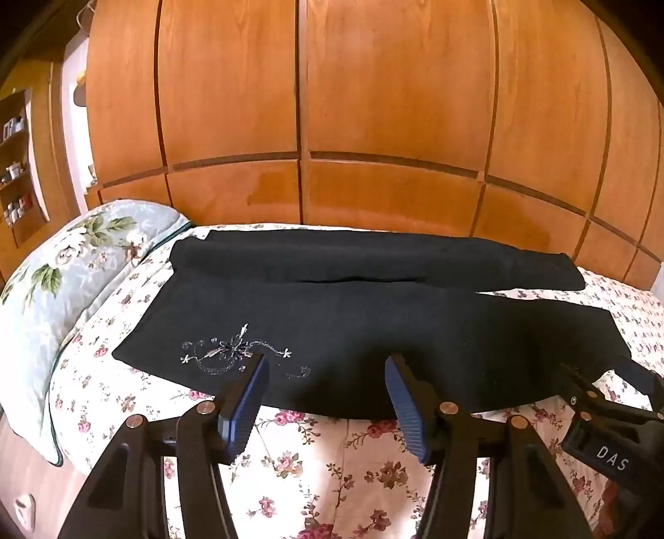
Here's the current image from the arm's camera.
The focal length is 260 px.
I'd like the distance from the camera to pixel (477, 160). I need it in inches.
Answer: around 16.3in
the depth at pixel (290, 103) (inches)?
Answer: around 16.2in
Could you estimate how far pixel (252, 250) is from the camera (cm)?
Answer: around 37.8cm
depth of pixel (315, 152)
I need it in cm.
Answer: around 48.2cm
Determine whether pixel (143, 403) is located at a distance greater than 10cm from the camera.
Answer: yep
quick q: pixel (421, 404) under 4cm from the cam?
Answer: nope
